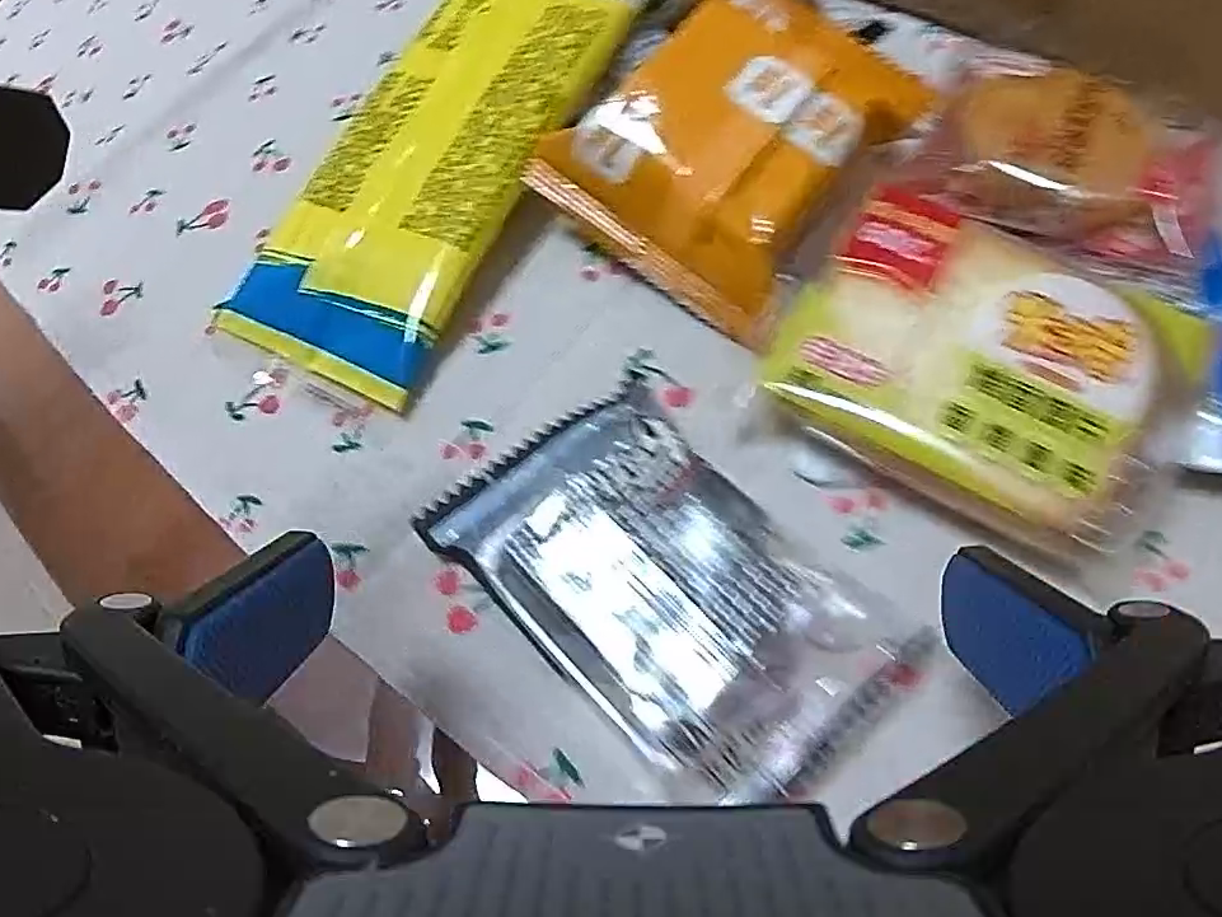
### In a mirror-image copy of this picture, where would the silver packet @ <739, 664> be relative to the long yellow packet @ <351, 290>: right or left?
left

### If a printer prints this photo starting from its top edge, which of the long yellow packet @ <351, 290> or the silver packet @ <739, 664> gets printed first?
the long yellow packet

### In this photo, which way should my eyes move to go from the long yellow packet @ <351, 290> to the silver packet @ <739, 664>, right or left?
right

